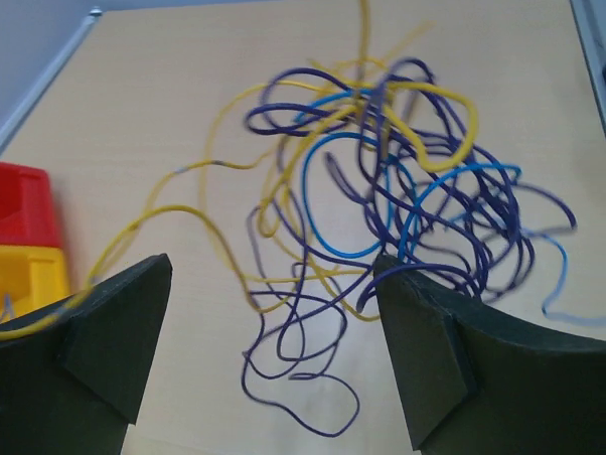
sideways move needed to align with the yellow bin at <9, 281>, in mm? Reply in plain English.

The lateral offset of the yellow bin at <9, 281> from the gripper fingertips is 254 millimeters left.

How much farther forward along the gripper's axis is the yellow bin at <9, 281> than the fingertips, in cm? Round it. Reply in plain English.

Along the gripper's pointing direction, the yellow bin at <9, 281> lies ahead of the fingertips by 10 centimeters.

